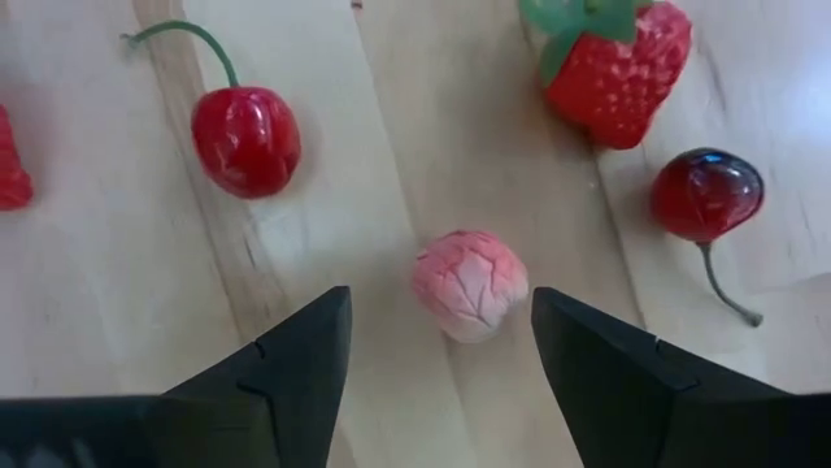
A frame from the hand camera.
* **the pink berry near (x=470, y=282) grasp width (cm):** 2.5
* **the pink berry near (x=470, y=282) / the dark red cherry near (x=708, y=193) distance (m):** 0.063
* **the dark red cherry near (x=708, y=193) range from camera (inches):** 4.0
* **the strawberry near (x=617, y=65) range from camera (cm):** 9.0
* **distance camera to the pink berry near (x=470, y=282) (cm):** 9.4
